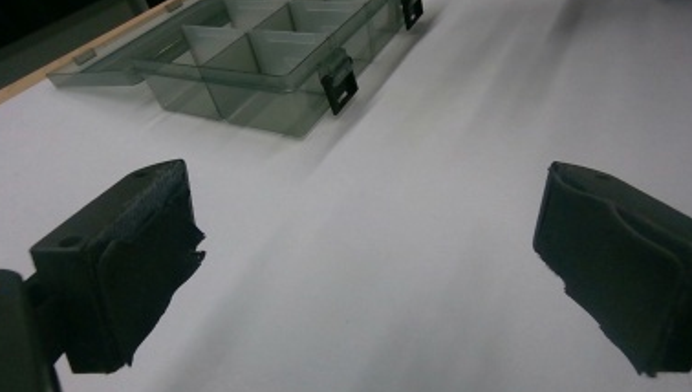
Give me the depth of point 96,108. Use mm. 306 millimetres
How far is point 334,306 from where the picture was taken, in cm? 15.6 centimetres
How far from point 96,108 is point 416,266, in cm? 28.4 centimetres
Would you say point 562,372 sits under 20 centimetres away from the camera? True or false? True
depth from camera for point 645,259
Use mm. 67 millimetres
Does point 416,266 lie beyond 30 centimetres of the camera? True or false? False
